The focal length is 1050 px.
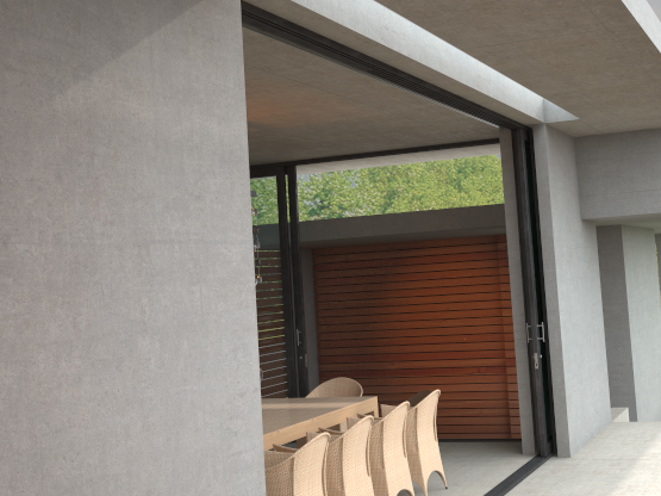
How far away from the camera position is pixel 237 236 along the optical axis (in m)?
4.65

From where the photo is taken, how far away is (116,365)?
382 centimetres

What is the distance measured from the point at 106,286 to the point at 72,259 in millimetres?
207

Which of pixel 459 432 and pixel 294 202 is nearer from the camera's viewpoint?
pixel 294 202

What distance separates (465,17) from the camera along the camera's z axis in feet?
19.0

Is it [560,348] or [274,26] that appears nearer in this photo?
[274,26]

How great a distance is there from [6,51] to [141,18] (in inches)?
31.2

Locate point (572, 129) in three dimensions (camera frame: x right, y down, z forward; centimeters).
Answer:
(255, -125, 1090)

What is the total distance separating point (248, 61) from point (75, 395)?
11.5ft

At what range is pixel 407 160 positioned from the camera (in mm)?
12981

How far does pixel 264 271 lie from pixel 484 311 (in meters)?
4.08

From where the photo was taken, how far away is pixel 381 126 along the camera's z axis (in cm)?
994

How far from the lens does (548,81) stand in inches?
314

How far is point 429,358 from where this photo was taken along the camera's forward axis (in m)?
15.6

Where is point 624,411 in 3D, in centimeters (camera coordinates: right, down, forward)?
(368, 205, 1312)

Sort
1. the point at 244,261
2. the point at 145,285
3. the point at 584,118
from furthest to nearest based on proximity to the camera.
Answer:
the point at 584,118 → the point at 244,261 → the point at 145,285

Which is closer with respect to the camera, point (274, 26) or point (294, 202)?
point (274, 26)

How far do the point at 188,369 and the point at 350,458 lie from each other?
134 inches

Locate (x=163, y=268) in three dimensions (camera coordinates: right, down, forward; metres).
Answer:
(-0.64, 0.08, 4.13)

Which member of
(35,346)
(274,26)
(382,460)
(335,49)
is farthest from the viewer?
(382,460)

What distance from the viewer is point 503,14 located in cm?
579

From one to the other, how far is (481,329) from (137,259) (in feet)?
38.3

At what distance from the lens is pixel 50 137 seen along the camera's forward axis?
357 cm
